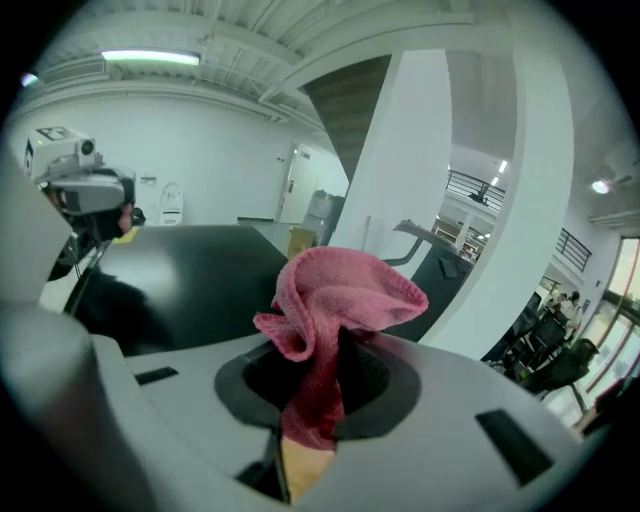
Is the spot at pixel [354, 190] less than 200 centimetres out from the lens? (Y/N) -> Y.
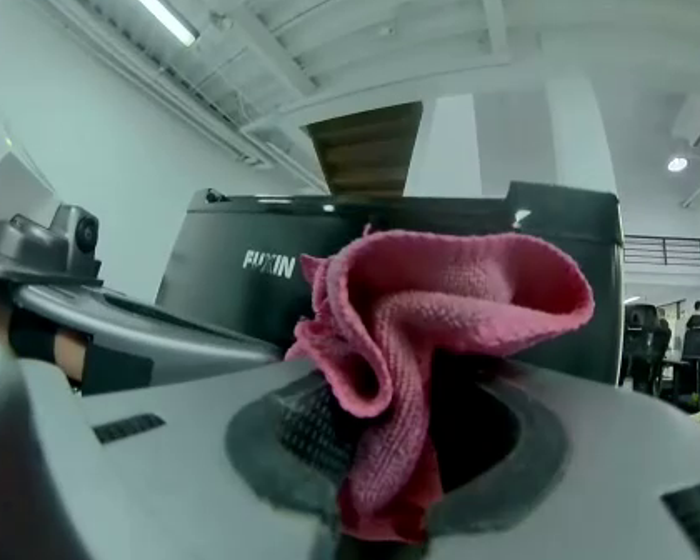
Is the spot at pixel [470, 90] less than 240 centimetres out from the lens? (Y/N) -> Y.
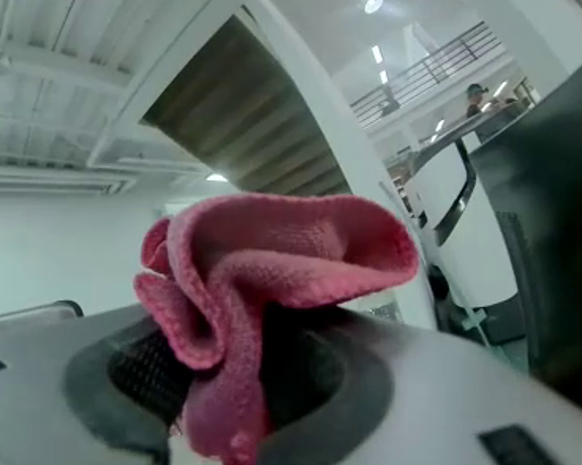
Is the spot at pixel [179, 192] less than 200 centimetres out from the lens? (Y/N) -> N.
